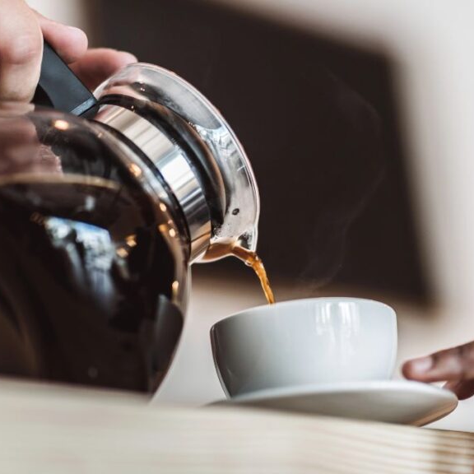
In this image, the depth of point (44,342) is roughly 62.5cm.
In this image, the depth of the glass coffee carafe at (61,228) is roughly 64.1cm.
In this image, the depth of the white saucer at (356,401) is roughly 65.4cm.
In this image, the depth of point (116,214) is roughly 66.3cm.
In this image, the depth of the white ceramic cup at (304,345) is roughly 71.9cm.
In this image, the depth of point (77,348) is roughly 62.6cm.
